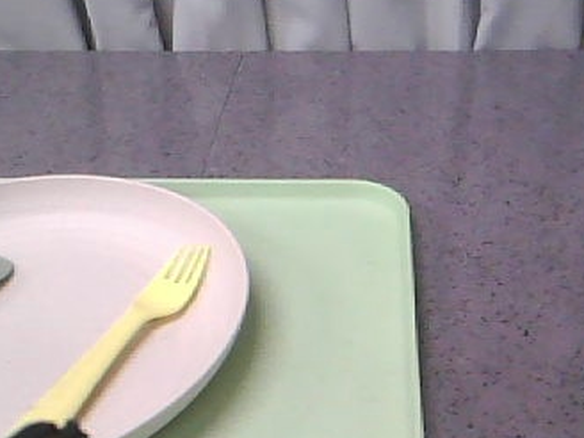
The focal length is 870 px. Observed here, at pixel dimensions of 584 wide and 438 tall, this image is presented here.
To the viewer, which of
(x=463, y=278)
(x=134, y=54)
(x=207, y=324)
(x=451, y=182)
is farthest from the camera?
(x=134, y=54)

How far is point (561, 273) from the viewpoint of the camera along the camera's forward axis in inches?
18.20

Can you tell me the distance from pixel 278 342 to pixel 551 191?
0.697 feet

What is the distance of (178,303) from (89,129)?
0.791 feet

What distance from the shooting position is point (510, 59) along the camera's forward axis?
70.7 cm

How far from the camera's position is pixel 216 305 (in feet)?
1.410

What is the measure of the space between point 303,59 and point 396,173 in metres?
0.203

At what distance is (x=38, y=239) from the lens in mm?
496

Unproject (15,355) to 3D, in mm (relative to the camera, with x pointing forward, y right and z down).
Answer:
(423, -130, 64)

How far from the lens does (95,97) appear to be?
2.241 ft

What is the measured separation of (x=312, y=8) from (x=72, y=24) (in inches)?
8.02

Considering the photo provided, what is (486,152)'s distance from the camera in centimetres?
58.1

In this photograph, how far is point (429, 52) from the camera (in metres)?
0.726

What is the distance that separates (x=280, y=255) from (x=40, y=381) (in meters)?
0.144

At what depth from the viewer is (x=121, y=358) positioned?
41.8 centimetres

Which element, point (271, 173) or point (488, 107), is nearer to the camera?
point (271, 173)

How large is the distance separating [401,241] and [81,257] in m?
0.175

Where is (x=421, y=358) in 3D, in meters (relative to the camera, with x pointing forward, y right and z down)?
(0.412, 0.061, 0.066)

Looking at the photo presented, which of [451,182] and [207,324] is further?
[451,182]

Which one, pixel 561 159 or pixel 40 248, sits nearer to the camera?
pixel 40 248

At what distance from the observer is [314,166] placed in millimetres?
577

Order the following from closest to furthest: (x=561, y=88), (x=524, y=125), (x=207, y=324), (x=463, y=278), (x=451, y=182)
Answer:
(x=207, y=324), (x=463, y=278), (x=451, y=182), (x=524, y=125), (x=561, y=88)

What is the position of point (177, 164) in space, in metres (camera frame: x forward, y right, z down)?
(0.587, -0.076, -0.036)
